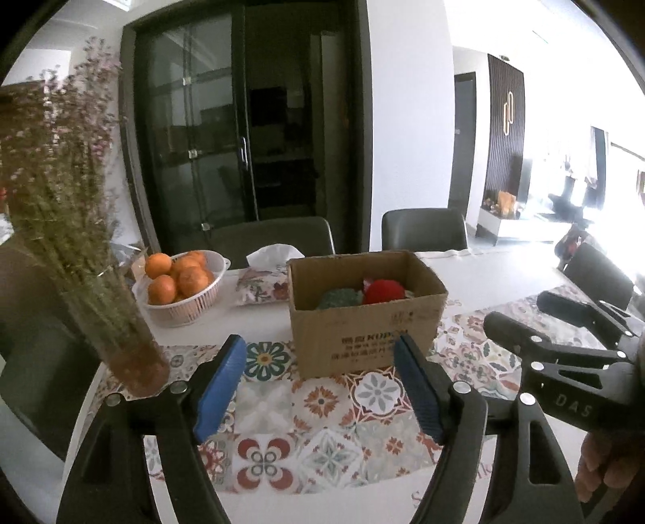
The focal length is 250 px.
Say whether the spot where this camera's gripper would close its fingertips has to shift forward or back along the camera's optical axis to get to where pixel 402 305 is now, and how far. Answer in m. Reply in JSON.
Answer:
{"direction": "forward", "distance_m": 0.195}

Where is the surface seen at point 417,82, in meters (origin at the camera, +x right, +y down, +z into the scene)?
(0.601, -1.174, 1.090)

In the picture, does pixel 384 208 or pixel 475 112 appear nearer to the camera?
pixel 384 208

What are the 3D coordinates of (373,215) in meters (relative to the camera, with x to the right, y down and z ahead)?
(0.344, -0.382, 1.542)

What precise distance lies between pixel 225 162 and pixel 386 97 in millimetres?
1051

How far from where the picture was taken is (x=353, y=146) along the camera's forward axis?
4.847 feet

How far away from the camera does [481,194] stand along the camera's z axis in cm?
236.3

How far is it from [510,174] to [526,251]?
2345 mm

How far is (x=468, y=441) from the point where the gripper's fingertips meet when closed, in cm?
9.2

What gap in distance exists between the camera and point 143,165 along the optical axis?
1.238 m

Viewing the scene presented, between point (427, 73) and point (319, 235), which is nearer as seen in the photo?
point (319, 235)

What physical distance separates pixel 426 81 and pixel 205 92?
1358mm

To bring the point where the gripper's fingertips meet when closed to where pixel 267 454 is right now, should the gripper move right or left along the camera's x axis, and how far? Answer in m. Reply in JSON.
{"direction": "left", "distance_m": 0.074}

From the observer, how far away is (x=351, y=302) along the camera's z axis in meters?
0.427

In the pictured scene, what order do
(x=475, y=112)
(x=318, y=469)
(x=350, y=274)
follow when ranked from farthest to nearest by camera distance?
(x=475, y=112) → (x=350, y=274) → (x=318, y=469)

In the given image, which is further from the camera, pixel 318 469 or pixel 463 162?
pixel 463 162

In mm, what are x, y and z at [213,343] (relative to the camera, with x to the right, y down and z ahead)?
(-219, 142, 464)

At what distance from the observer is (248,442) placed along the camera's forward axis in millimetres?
294

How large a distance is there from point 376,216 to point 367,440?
4.699 feet

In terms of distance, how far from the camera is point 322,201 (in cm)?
169.1

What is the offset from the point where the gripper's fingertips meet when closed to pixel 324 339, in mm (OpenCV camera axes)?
(7, 56, 210)

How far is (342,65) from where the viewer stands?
3.911 feet

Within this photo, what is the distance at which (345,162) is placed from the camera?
1.557 meters

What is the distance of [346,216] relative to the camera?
1767 mm

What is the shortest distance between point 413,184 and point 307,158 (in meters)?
0.721

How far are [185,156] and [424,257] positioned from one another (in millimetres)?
1481

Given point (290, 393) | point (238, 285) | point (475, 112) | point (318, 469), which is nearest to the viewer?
point (318, 469)
